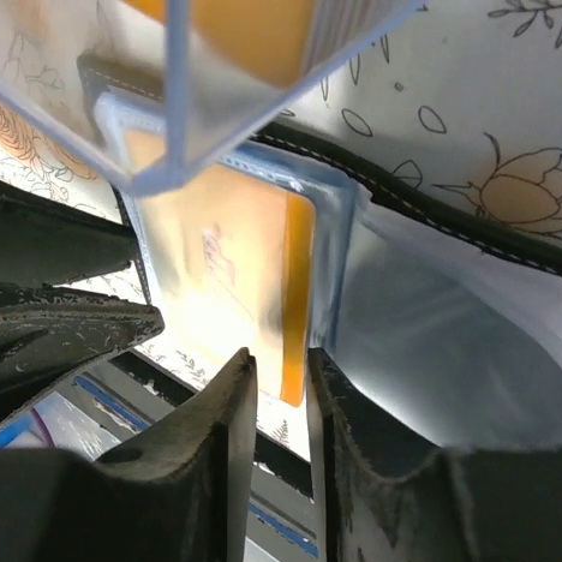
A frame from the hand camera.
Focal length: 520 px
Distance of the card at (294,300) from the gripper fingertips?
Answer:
0.8 inches
